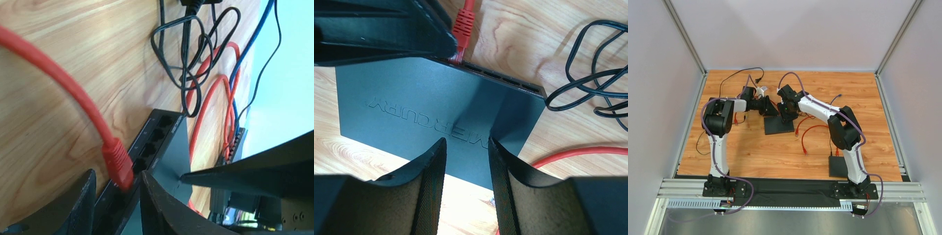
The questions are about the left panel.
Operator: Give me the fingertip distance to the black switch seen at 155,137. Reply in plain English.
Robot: Straight-line range from the fingertips to the black switch seen at 155,137: 0.055 m.
